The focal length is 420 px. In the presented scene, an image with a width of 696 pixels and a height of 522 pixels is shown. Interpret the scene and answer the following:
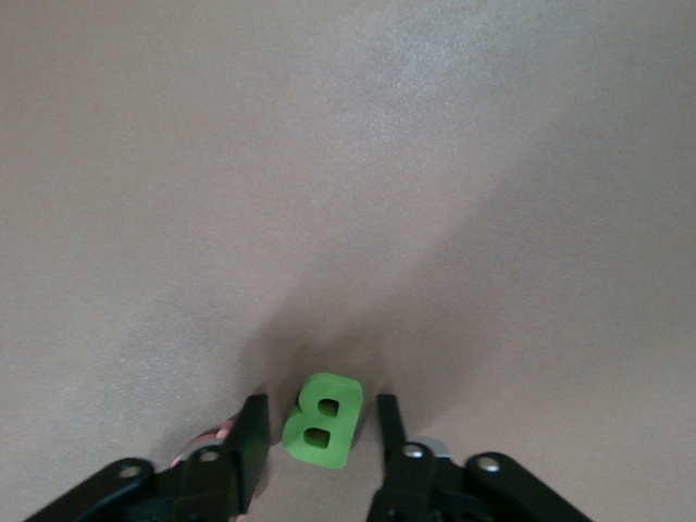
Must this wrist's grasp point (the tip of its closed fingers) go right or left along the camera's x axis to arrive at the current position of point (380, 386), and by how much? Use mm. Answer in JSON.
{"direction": "right", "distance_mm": 22}

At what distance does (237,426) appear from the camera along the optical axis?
13.4cm

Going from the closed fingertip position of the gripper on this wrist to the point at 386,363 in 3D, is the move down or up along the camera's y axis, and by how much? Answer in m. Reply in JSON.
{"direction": "up", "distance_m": 0.022}

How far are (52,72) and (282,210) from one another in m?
0.10

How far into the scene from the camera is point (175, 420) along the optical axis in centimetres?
15.8

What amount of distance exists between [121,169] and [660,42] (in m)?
0.20

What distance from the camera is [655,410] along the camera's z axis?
0.16 metres

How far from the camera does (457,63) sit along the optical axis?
0.15 meters

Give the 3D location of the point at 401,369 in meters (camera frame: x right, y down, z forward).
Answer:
(0.019, 0.040, 0.157)

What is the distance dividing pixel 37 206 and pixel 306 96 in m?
0.11

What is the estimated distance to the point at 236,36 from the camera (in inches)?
5.81

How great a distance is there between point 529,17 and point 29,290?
0.21 meters

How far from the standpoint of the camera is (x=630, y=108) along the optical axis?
0.15 m

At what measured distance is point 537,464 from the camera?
16.0cm

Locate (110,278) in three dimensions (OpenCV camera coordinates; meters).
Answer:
(-0.089, 0.006, 0.154)

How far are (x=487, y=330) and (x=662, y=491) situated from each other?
3.68 inches

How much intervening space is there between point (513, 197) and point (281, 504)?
0.476 feet

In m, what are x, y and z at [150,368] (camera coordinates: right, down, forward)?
(-0.075, 0.039, 0.157)

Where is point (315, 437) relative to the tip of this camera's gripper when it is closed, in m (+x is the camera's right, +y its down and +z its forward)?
(-0.002, 0.003, -0.014)

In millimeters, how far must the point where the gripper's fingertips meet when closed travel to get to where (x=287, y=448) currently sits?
22

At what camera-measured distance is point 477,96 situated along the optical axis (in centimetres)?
14.9

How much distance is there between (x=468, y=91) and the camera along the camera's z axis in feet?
0.49
